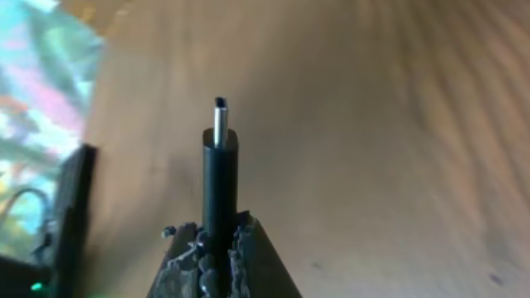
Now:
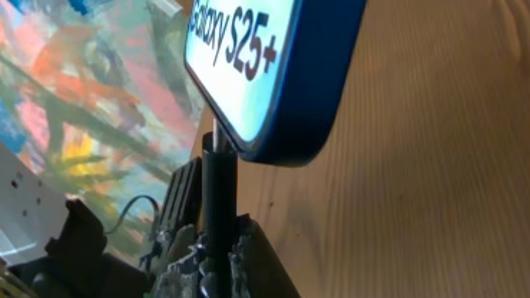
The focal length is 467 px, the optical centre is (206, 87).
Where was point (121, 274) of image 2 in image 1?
[8, 273]
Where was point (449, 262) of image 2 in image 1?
[300, 174]
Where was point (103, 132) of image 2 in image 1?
out of view
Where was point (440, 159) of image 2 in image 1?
[290, 88]
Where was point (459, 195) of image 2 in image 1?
[305, 115]
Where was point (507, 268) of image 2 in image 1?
[345, 165]
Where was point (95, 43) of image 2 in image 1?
out of view
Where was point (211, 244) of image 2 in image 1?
on the gripper
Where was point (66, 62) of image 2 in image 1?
out of view
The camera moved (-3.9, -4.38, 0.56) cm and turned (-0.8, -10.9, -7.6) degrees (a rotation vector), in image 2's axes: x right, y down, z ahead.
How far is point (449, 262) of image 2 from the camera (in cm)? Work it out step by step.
Match in image 1: (300, 174)
Lens distortion: small
Corrected for the turn = (300, 174) rotated by (0.8, 10.9, 7.6) degrees = (384, 190)
Shift in y = 190 - 262 = -72 px
Pixels from centre = 190 - 87 = 103 px
Depth = (focal length * move down - pixels from centre * move ahead) / shift = (467 * (-4.38) - 103 * 0.56) / (-72) = (-2045.46 - 57.68) / (-72) = -2103.14 / (-72) = 29.2 cm
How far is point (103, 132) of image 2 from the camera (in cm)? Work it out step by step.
Match in image 1: out of view, so can't triangulate
Estimated depth ≈ 125.0 cm
